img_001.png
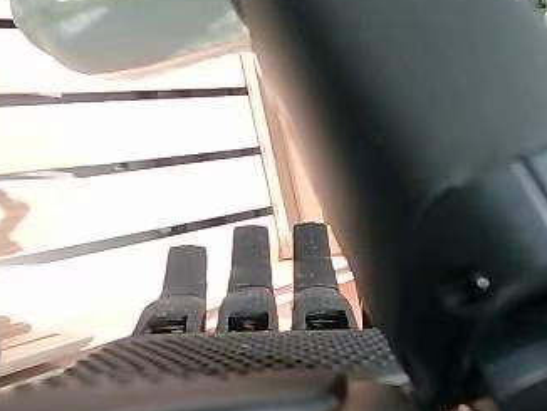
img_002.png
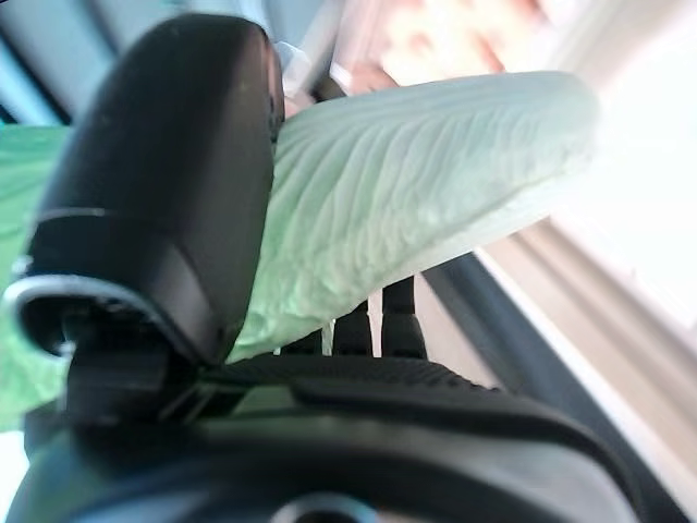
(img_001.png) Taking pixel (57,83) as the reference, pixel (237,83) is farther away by 10.9 centimetres.
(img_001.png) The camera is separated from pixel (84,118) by 49.5 centimetres.
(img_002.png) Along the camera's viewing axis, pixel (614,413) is 26.0 centimetres out.
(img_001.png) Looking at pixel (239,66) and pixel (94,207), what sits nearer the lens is pixel (94,207).
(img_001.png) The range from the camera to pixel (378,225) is 6.0 centimetres.
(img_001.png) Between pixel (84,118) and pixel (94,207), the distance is 8.7 centimetres.
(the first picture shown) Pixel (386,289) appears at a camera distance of 6.2 centimetres.
